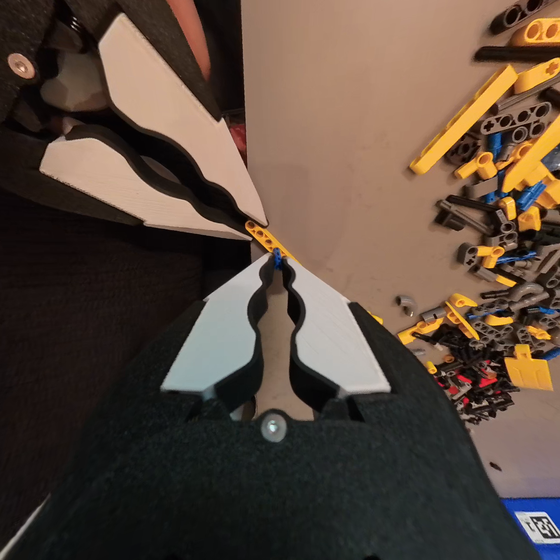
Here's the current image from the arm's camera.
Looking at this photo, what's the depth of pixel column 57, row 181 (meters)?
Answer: 0.097 m
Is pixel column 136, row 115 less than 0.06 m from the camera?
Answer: Nope
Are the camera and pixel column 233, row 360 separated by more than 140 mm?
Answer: Nope
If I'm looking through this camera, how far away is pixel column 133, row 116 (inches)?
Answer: 3.6 in
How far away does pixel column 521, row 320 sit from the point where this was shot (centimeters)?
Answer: 18.5 cm
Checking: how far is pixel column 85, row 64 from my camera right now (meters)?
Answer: 0.092 m
